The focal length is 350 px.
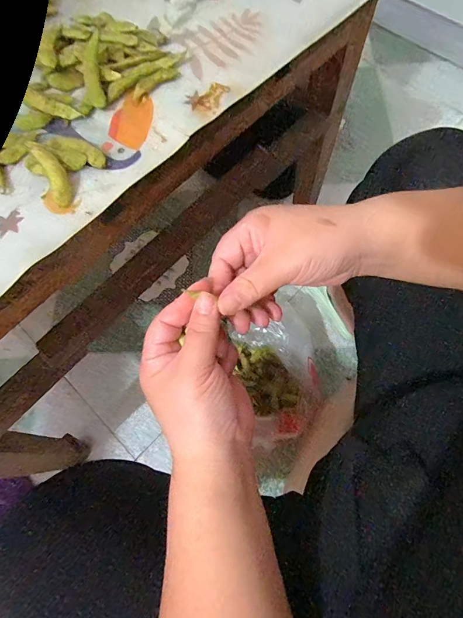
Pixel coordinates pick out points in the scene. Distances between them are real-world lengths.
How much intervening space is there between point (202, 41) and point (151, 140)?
12.4 cm

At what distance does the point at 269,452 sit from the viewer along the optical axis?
670 millimetres

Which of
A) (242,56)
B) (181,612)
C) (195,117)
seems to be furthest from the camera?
(242,56)

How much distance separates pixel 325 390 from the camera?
0.679 metres

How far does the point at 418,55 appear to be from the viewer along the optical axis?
3.367 feet

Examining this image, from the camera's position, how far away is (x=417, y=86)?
3.444ft

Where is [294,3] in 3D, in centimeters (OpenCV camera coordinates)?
(6.1, -29.5, 33.9)

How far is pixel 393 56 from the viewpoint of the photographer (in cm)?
103.6

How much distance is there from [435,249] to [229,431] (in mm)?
181

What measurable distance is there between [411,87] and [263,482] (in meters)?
1.173

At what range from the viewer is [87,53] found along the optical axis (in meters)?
0.290

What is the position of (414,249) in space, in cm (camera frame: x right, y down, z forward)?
(12.2, -4.0, 23.5)

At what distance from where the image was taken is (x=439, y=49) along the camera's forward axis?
102.5cm

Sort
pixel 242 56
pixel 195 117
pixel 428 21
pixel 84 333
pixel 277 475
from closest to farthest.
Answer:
pixel 195 117 < pixel 242 56 < pixel 84 333 < pixel 277 475 < pixel 428 21

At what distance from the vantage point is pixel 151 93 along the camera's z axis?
0.968ft

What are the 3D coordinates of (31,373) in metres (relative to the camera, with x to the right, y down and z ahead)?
(-0.221, 0.071, 0.388)

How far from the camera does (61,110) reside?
29.0cm

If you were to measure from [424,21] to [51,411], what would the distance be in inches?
54.60

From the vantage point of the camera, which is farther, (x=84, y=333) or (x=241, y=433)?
(x=84, y=333)

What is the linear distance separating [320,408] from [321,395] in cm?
2.3

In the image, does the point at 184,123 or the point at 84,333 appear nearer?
the point at 184,123

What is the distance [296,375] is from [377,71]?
980 mm

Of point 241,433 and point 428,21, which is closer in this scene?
point 241,433
